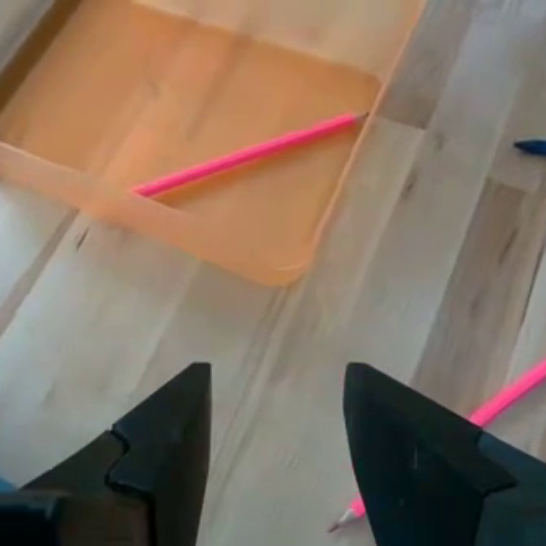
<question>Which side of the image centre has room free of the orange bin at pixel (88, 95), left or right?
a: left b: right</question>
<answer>b</answer>
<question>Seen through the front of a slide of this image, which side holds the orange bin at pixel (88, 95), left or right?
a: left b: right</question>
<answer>a</answer>
